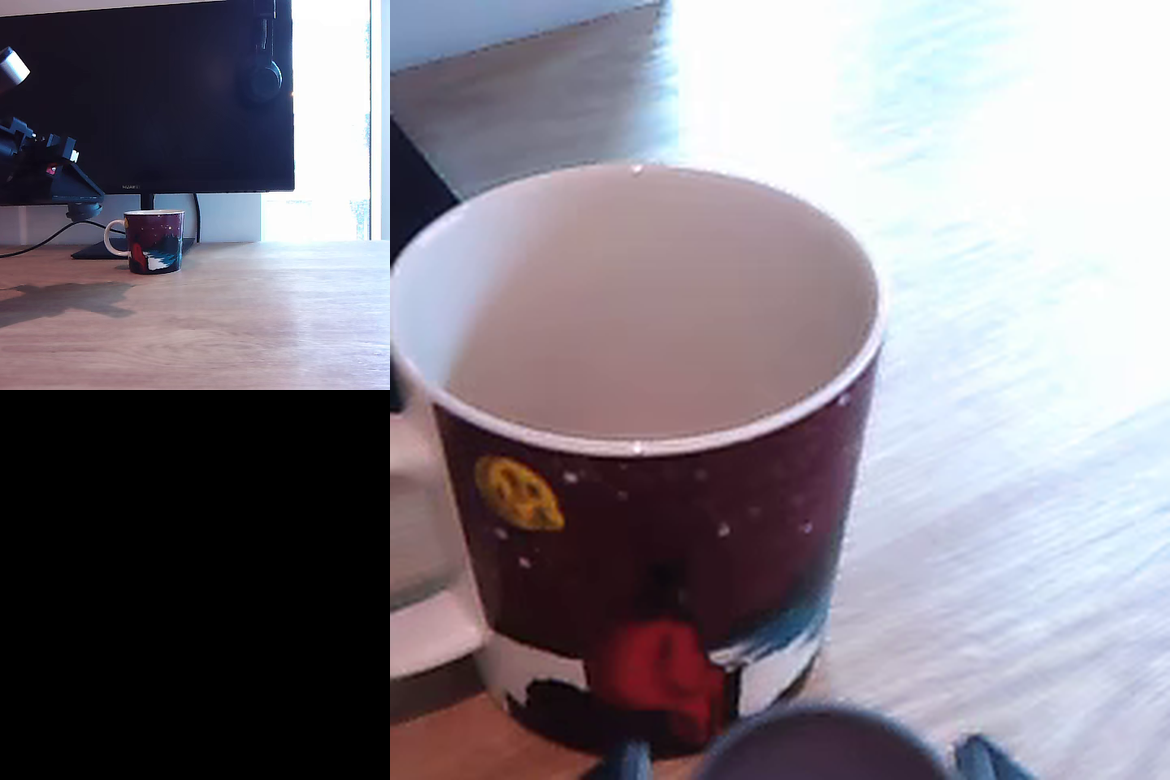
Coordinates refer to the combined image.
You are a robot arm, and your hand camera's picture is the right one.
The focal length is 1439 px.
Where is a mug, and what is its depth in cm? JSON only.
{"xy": [635, 470], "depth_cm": 20.6}
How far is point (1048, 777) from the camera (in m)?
0.26
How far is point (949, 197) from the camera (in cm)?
41.4
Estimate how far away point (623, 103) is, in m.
0.46
